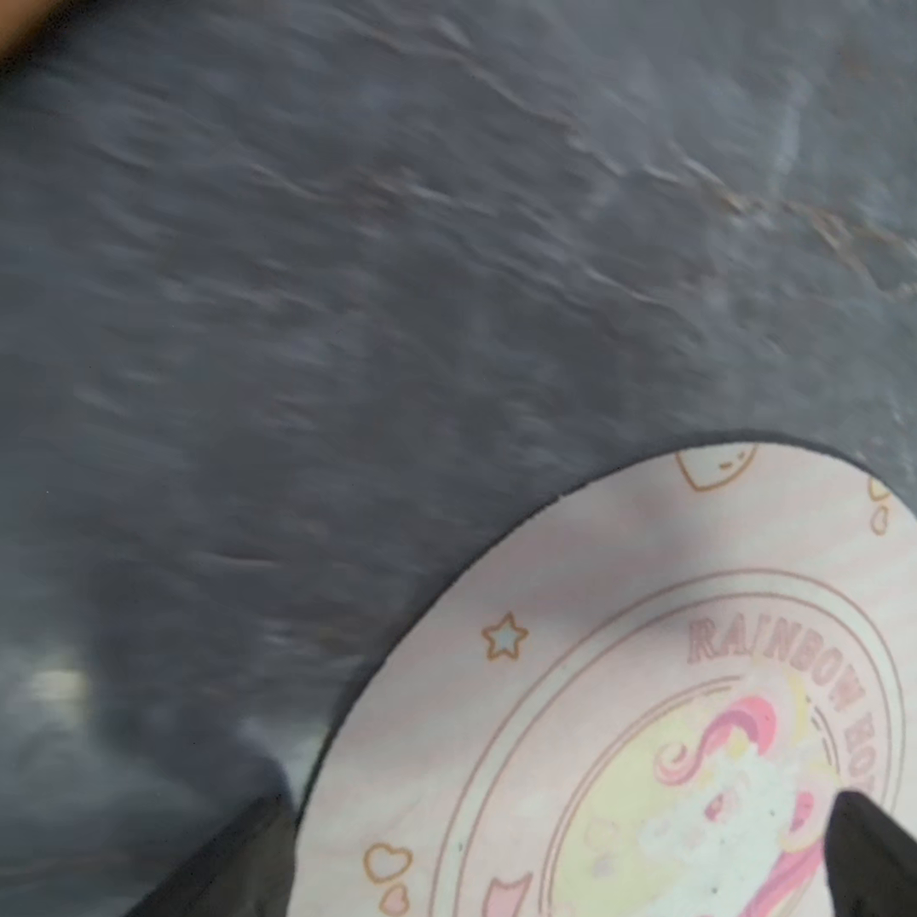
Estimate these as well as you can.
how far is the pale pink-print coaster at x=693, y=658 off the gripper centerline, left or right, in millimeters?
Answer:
Looks like 33 millimeters to the right.
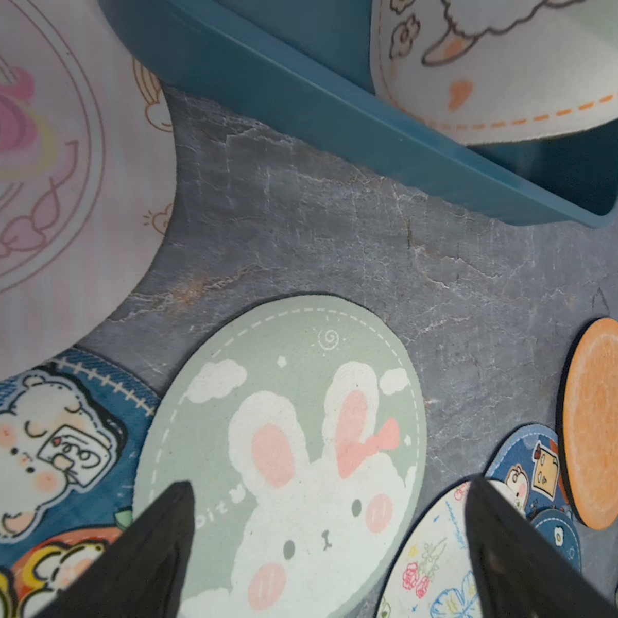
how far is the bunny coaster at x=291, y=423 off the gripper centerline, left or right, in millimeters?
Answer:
Looks like 15 millimeters to the left.
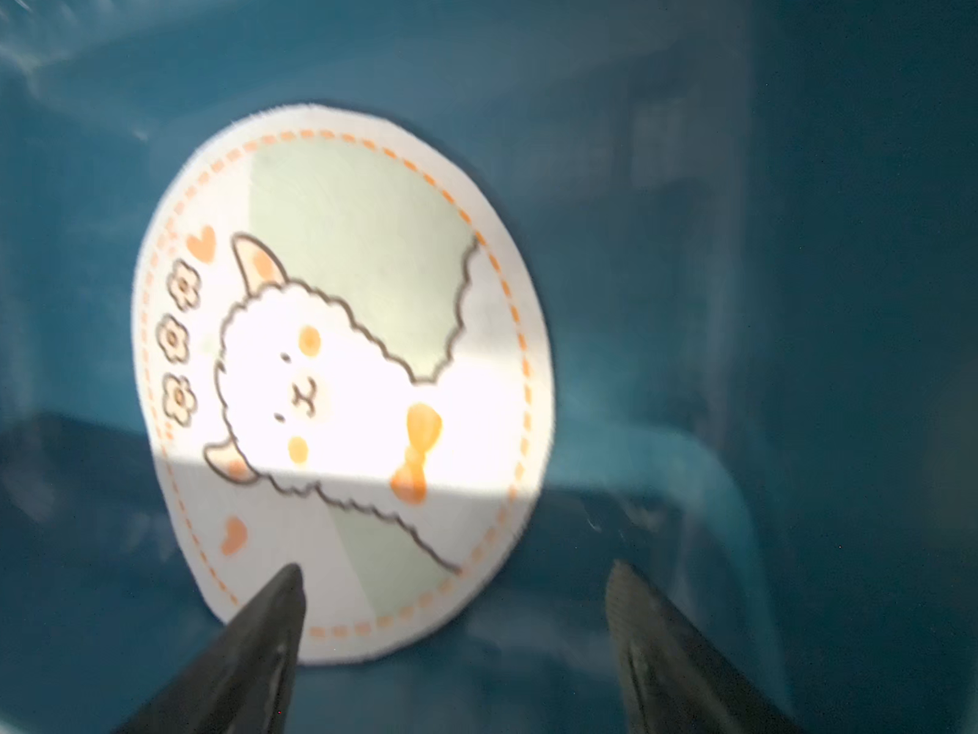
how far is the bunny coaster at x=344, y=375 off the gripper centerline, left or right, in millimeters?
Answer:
Looks like 39 millimeters to the left.
